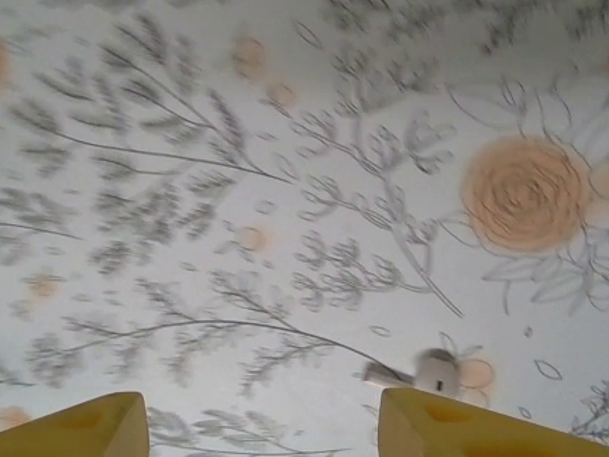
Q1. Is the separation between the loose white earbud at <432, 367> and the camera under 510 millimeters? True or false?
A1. true

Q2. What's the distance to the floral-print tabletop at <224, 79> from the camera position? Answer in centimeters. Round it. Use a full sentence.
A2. The distance from the camera to the floral-print tabletop at <224, 79> is 20 centimeters.

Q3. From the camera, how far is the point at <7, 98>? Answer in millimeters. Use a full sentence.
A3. Relative to the camera, the point at <7, 98> sits at a depth of 218 millimeters.

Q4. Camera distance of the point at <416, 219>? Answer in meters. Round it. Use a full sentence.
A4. The depth of the point at <416, 219> is 0.20 meters.

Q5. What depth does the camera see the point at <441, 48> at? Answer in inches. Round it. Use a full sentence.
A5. The point at <441, 48> appears at a camera distance of 7 inches.

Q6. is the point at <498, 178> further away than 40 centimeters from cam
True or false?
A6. false

